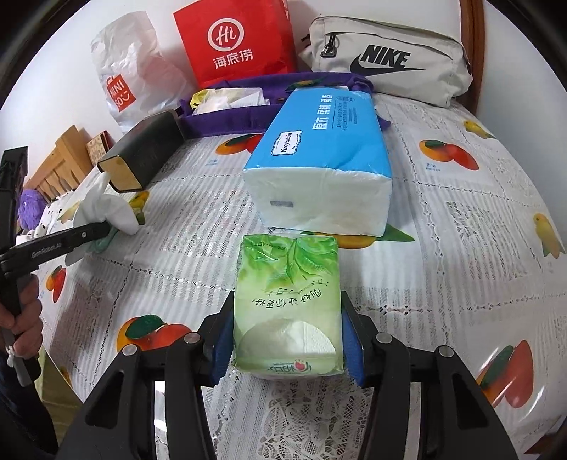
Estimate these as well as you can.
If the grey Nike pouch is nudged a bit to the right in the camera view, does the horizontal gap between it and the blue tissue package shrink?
no
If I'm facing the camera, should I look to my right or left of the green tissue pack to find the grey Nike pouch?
left
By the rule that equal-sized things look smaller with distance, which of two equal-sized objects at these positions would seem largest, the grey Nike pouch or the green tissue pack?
the green tissue pack
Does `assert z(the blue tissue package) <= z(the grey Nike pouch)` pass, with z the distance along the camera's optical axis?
yes
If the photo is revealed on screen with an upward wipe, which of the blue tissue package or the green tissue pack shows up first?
the green tissue pack
